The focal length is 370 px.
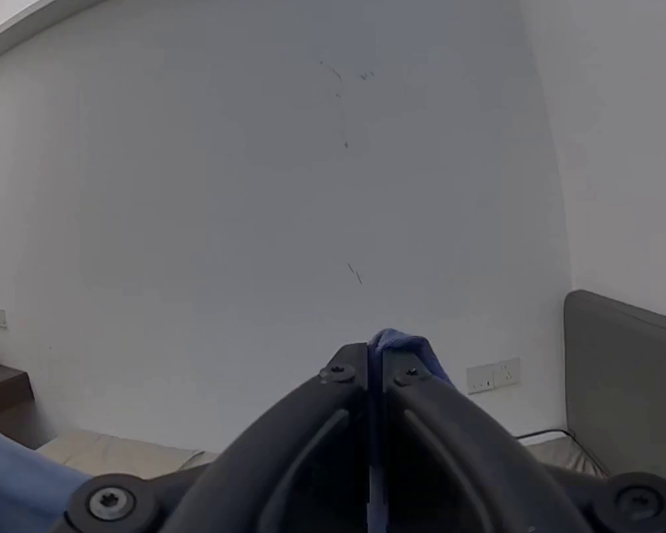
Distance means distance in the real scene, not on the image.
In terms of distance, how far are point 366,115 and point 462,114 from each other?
0.302 meters

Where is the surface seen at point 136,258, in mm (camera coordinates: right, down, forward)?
(-699, -4, 1233)

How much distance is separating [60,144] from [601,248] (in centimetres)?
195.6

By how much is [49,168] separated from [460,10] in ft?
5.652

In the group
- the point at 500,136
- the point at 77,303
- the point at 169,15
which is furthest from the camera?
the point at 77,303

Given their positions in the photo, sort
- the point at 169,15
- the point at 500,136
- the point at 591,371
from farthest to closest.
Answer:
the point at 169,15, the point at 500,136, the point at 591,371

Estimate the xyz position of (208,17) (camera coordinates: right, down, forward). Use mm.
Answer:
(-483, -871, 1105)

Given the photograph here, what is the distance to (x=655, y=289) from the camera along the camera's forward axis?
0.614 m

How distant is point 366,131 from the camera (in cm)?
107.8

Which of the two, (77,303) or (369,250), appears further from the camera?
(77,303)

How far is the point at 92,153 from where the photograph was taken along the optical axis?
122.2 cm

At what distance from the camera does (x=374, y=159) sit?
1.084 m

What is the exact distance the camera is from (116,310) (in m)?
1.271

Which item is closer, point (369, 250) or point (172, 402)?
point (369, 250)

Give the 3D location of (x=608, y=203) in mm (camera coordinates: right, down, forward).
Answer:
(693, -131, 764)

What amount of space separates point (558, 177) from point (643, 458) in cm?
85.4

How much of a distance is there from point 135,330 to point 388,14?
142.1 centimetres

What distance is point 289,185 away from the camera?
112.9 cm

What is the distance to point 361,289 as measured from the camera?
113.3 cm

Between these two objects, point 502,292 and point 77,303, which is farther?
point 77,303

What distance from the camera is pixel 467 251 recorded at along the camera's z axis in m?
1.076

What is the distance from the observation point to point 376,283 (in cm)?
112.5

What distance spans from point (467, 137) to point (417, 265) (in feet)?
1.384
